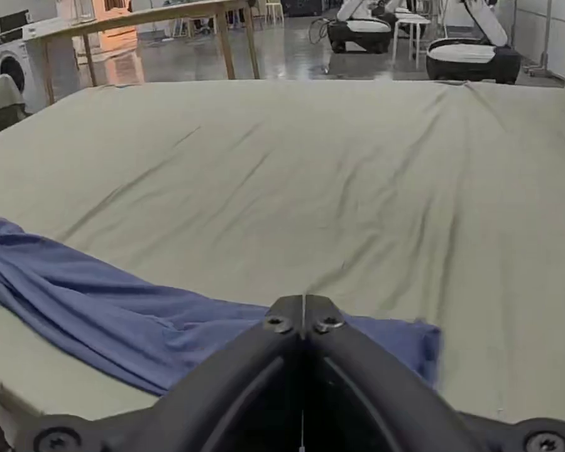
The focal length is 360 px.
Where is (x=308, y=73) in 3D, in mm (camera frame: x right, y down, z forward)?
(240, -1418, 3093)

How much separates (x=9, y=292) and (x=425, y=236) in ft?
1.83

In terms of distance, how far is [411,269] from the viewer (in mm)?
407

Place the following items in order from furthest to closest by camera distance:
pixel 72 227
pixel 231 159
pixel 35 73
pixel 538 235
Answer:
1. pixel 35 73
2. pixel 231 159
3. pixel 72 227
4. pixel 538 235

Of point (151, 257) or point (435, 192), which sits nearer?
point (151, 257)

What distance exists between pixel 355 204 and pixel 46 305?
0.44m

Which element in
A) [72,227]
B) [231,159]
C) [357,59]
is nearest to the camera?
[72,227]

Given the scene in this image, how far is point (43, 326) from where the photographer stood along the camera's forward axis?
353 mm

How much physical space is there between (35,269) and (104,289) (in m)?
0.13

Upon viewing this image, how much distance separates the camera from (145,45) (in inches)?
240.66

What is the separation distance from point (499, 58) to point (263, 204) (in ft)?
7.71

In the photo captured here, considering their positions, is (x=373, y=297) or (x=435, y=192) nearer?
(x=373, y=297)

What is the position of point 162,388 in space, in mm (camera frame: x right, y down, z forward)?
(-110, 154, 303)

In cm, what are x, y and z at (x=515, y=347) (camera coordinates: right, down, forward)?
(22.5, 13.3, 29.7)

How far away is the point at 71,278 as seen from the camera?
15.81 inches

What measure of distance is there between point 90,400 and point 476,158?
691 millimetres

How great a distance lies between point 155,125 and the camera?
88.2 cm

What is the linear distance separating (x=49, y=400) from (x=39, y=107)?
9.587 ft

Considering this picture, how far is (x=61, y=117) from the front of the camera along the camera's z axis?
1.07 metres

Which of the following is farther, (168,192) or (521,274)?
(168,192)

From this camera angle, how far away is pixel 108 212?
55.5cm

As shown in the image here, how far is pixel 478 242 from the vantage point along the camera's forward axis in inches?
16.68

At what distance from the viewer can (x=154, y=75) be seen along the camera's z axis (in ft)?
12.90
